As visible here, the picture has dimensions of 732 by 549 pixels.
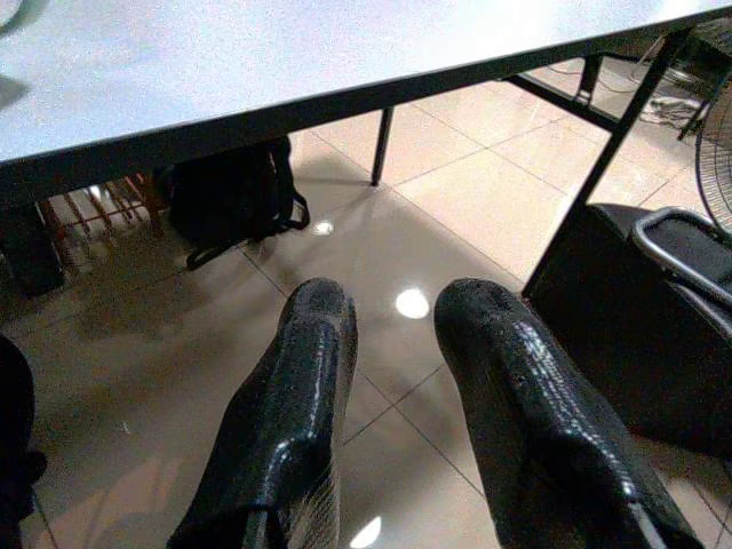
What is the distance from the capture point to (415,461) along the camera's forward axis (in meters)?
0.84

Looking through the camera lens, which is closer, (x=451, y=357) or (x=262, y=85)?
(x=451, y=357)

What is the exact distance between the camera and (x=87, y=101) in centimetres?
18.3

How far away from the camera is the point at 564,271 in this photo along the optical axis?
3.413ft

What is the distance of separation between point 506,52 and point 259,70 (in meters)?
0.18

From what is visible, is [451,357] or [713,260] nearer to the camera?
[451,357]

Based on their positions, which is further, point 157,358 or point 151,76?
point 157,358

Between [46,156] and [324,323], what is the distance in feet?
0.46

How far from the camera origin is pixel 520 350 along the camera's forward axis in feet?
0.22

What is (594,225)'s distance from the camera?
0.94 m

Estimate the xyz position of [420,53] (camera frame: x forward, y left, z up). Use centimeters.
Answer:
(28.1, -3.5, 13.0)

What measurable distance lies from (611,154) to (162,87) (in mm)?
900

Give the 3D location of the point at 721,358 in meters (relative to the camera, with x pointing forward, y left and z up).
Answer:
(0.738, -0.575, -0.147)

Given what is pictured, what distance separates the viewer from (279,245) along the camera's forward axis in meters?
1.21

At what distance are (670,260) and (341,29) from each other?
0.76 metres

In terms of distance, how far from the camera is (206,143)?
0.646 ft

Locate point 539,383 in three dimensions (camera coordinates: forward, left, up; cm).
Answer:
(6.3, -2.4, -1.6)

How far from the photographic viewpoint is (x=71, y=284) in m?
1.03

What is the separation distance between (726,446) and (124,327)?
1209 millimetres

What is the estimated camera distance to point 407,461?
2.761 feet

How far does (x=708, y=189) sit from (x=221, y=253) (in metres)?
1.02

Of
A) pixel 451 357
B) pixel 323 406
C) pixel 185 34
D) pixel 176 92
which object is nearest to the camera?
pixel 323 406

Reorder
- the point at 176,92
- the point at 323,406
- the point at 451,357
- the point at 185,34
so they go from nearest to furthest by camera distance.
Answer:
the point at 323,406, the point at 451,357, the point at 176,92, the point at 185,34
